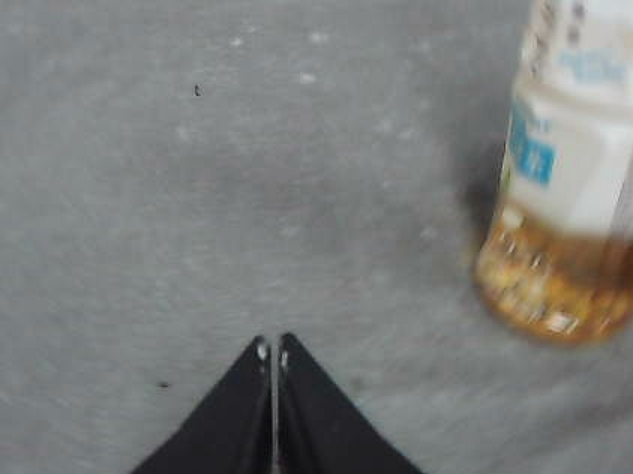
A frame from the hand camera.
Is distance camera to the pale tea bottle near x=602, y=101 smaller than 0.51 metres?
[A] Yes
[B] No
[A]

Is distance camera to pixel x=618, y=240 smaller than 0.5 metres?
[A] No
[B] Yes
[B]

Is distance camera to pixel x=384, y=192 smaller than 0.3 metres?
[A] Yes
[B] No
[B]

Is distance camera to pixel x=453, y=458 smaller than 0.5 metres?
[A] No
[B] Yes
[B]

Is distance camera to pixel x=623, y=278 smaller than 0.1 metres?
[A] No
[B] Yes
[A]

